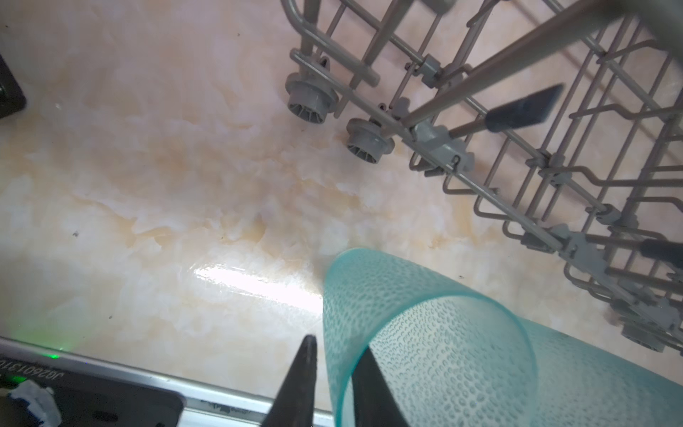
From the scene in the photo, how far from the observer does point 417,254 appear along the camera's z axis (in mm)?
206

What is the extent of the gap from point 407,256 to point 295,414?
0.535 feet

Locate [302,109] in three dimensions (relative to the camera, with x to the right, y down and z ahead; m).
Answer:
(-0.020, -0.067, 0.165)

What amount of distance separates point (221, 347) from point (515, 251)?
0.269 metres

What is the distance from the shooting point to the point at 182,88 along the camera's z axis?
0.527 ft

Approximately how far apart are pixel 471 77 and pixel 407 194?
0.441 ft

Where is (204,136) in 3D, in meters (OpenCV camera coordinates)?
(-0.089, -0.050, 0.166)

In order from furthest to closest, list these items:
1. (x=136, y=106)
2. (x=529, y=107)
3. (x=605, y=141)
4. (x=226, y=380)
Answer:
(x=605, y=141) > (x=226, y=380) > (x=136, y=106) > (x=529, y=107)

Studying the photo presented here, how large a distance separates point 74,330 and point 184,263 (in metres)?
0.082

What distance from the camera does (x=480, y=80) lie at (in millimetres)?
65

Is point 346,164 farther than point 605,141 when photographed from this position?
No

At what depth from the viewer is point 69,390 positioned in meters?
0.159

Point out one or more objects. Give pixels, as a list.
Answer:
- teal tumbler (425, 351)

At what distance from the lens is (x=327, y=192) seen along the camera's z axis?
0.186 m

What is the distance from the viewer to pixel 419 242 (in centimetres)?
20.5

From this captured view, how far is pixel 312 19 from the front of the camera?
0.080 m

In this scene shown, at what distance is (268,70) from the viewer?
0.170 m

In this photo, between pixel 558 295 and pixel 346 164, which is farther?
pixel 558 295
